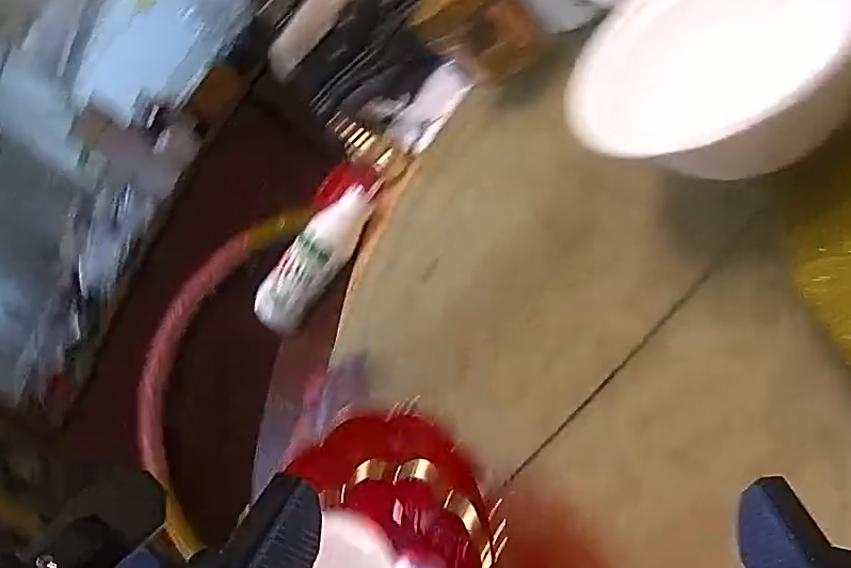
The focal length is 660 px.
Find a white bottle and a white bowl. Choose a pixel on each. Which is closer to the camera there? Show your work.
White bottle: at (325, 243), depth ≈ 56.4 cm
White bowl: at (734, 61), depth ≈ 29.1 cm
Depths: 29.1 < 56.4
Answer: white bowl
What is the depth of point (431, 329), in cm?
43.2
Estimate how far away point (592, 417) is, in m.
0.307
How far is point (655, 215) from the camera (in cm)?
34.9
